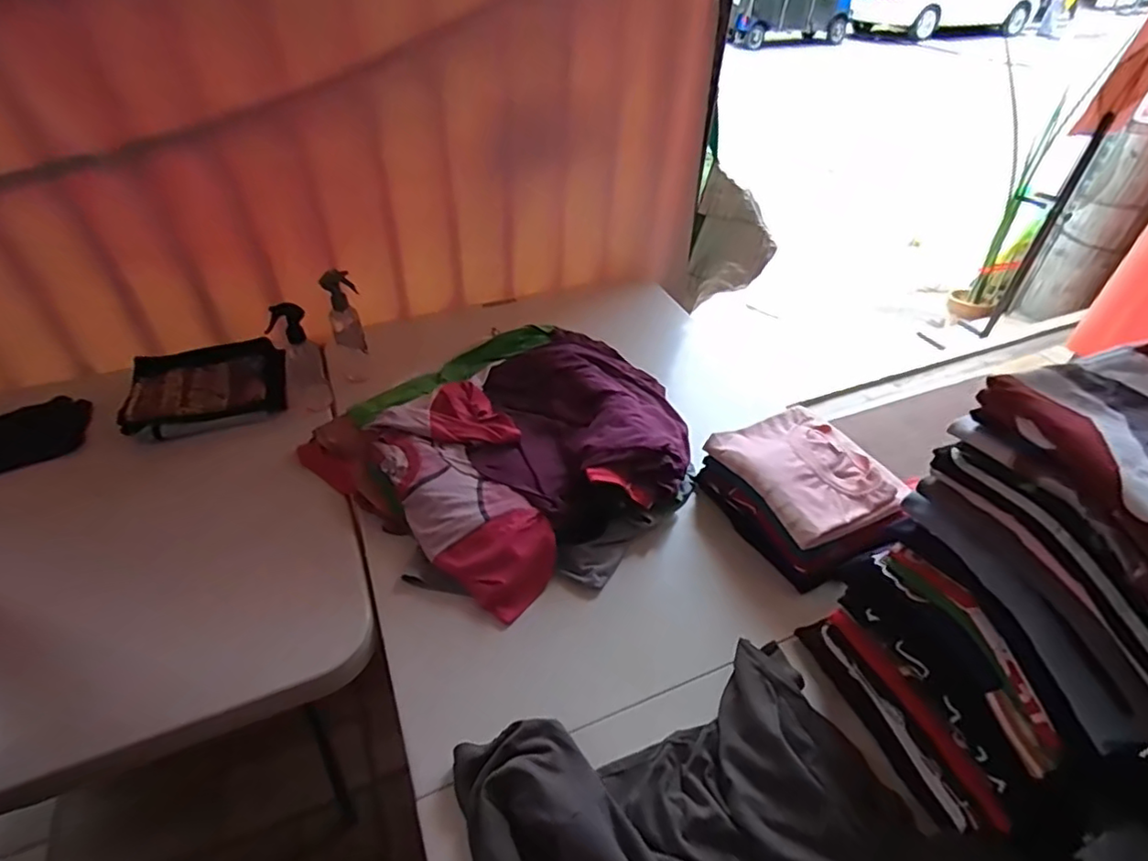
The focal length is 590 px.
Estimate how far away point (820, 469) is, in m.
0.820
